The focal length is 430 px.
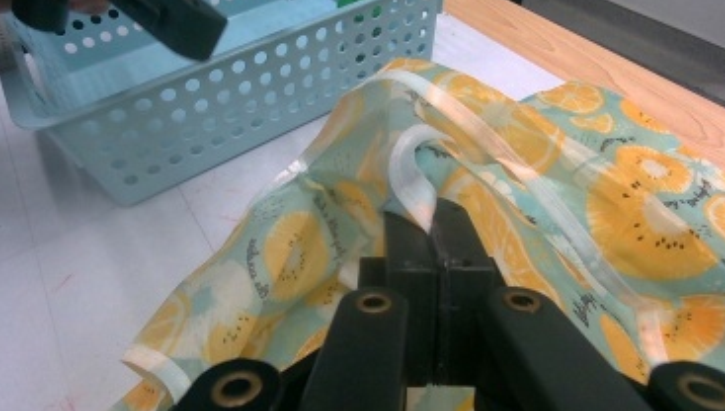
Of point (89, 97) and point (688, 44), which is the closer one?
point (89, 97)

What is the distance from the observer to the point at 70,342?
0.238 meters

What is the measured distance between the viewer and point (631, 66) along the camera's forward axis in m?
0.385

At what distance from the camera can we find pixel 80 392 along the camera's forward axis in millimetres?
220

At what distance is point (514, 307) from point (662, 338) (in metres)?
0.166

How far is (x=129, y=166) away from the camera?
27.1 centimetres

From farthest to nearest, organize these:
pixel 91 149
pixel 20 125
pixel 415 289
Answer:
pixel 91 149, pixel 20 125, pixel 415 289

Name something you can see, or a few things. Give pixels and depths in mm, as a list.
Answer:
- pinched strip [413,184]: 115 mm

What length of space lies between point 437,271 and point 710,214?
23.5cm

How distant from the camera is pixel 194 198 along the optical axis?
296 millimetres

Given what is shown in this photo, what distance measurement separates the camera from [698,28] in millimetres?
1305

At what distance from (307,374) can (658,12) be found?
5.842ft

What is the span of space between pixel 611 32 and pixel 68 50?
5.519 feet

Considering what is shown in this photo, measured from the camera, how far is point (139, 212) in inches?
11.49

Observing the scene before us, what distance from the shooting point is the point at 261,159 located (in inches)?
12.41

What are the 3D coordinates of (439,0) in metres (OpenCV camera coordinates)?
(0.059, -0.157, 0.326)

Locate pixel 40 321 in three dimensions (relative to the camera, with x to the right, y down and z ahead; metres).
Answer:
(-0.180, 0.065, 0.247)

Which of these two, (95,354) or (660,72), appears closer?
(95,354)
